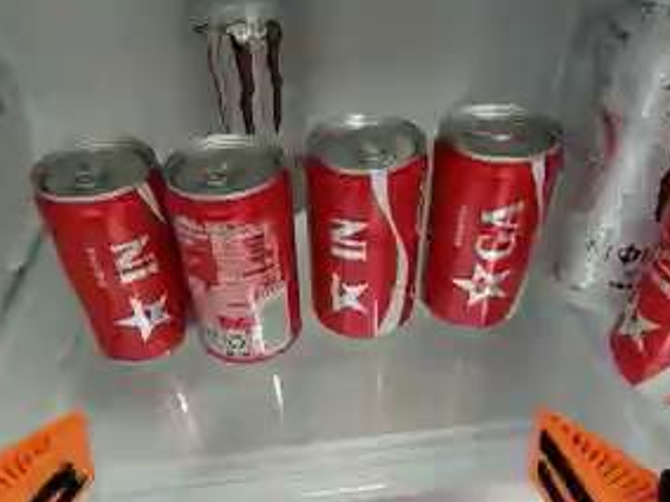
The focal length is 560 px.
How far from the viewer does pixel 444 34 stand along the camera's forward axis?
1.278 feet

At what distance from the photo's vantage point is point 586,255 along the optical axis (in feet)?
0.97

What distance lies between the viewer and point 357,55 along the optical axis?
38.8 centimetres

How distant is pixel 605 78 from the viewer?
0.859 feet

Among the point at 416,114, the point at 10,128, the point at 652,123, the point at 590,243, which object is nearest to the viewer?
the point at 652,123

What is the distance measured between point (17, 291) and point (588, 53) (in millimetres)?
400

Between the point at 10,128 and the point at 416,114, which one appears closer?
the point at 10,128

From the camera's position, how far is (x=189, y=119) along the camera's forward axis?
395mm

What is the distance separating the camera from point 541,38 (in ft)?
1.31

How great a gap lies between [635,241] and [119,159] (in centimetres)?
24.6

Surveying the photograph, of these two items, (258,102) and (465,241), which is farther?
(258,102)

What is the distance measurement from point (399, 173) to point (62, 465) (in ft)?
0.57

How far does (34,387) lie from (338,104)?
0.897ft

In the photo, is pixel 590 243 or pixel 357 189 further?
pixel 590 243

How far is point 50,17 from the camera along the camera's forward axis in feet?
1.15

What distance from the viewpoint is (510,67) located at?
1.342ft

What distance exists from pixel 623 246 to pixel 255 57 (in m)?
0.21

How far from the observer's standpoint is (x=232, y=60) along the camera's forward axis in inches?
12.50

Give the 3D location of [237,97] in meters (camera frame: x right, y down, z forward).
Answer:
(-0.057, -0.087, 0.330)

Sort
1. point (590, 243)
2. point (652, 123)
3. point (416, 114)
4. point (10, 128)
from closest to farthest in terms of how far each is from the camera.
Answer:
point (652, 123)
point (590, 243)
point (10, 128)
point (416, 114)

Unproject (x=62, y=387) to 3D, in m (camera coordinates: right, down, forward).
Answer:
(-0.187, 0.094, 0.370)

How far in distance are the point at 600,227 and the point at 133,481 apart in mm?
361

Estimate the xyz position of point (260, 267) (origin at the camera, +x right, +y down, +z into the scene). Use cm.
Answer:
(-3.4, 0.8, 25.3)
